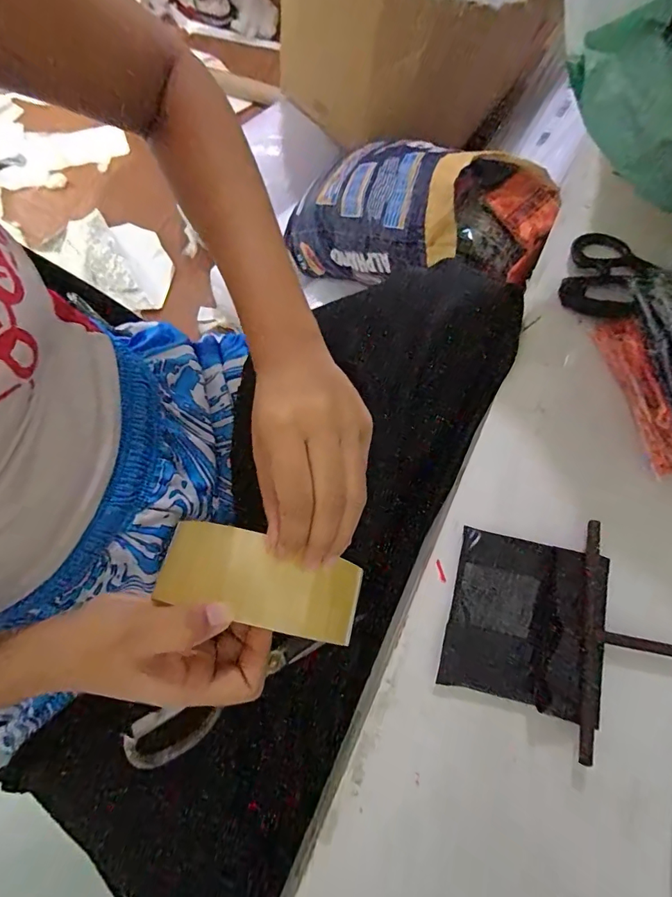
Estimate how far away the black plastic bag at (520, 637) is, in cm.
35.0
